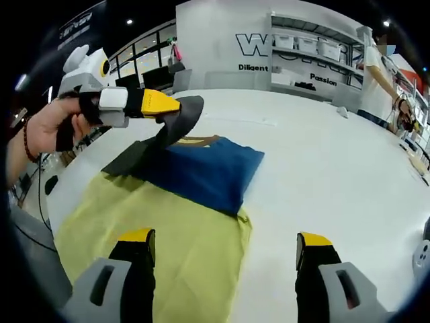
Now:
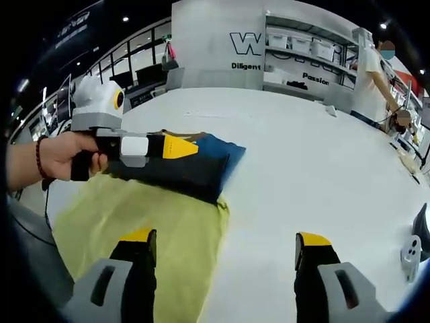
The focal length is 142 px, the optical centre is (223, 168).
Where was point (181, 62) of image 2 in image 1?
[188, 64]
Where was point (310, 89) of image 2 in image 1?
[318, 89]
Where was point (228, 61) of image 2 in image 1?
[234, 63]
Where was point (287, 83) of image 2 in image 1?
[295, 84]
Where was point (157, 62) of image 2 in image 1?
[163, 64]
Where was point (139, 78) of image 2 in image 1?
[145, 80]
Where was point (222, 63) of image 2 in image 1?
[228, 65]
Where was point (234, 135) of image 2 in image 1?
[249, 139]
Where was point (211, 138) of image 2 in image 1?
[226, 141]
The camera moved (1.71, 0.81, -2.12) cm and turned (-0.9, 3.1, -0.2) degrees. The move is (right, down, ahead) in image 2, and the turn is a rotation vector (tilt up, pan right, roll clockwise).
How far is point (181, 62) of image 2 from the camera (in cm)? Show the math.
Match in image 1: (188, 64)
Lens distortion: too large to triangulate
Estimated depth ≈ 207.4 cm
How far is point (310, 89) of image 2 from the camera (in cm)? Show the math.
Match in image 1: (318, 89)
Lens distortion: too large to triangulate
Estimated depth ≈ 190.9 cm
